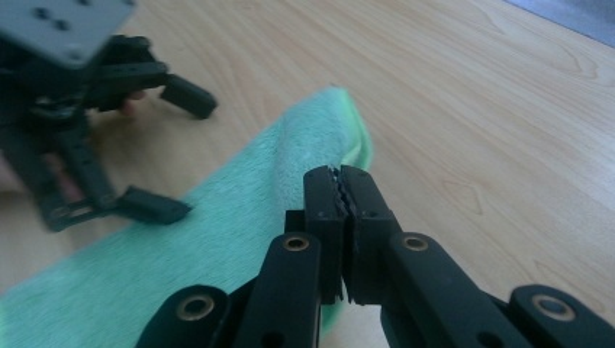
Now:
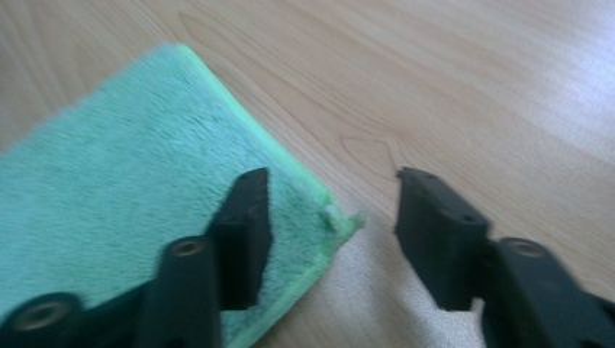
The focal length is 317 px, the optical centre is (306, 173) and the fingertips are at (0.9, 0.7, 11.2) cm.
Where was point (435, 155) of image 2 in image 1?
[507, 201]
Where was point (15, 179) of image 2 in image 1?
[239, 175]
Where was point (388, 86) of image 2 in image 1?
[475, 151]
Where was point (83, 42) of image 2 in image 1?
[268, 95]
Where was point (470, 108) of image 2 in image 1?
[534, 173]
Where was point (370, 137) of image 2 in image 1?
[462, 183]
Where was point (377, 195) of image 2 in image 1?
[467, 221]
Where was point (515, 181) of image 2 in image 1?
[564, 226]
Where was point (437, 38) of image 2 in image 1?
[512, 122]
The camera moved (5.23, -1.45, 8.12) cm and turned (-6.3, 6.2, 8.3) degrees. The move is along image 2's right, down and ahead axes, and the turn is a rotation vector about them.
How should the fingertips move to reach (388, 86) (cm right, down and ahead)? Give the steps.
In image 1: (475, 151)
Lens distortion: small
Without the rotation = (475, 151) rotated by (6.3, -6.2, -8.3) degrees = (429, 96)
Disparity in x = 429 − 388 = 41 px
Pixels from centre = 429 − 306 = 123 px
Depth = (focal length × move right − pixels from centre × move ahead) ÷ disparity = (317 × 5.23 − 123 × 8.12) ÷ 41 = (1657.91 − 998.76) ÷ 41 = 659.15 ÷ 41 = 16.1 cm
Right of the camera = (x − centre x) × depth ÷ focal length = (388 − 306) × 16.1 ÷ 317 = 4.2 cm
Down from the camera = (y − centre y) × depth ÷ focal length = (86 − 173) × 16.1 ÷ 317 = -4.4 cm
Offset = (right, down, depth) − fingertips = (4.2, -4.4, 16.1) − (0.9, 0.7, 11.2) = (3.3, -5.1, 4.9) cm
Between the fingers? no
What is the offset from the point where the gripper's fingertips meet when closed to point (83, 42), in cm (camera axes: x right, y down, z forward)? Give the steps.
In image 1: (268, 95)
Lens distortion: small
Without the rotation = (268, 95) rotated by (6.3, -6.2, -8.3) degrees = (217, 64)
Disparity in x = 217 − 83 = 134 px
Pixels from centre = 217 − 306 = -89 px
Depth = (focal length × move right − pixels from centre × move ahead) ÷ disparity = (317 × 5.23 − (-89) × 8.12) ÷ 134 = (1657.91 − (-722.68)) ÷ 134 = 2380.59 ÷ 134 = 17.8 cm
Right of the camera ≈ -12.7 cm
Down from the camera ≈ -7.5 cm
Offset = (right, down, depth) − fingertips = (-12.7, -7.5, 17.8) − (0.9, 0.7, 11.2) = (-13.6, -8.2, 6.6) cm
Between the fingers? no
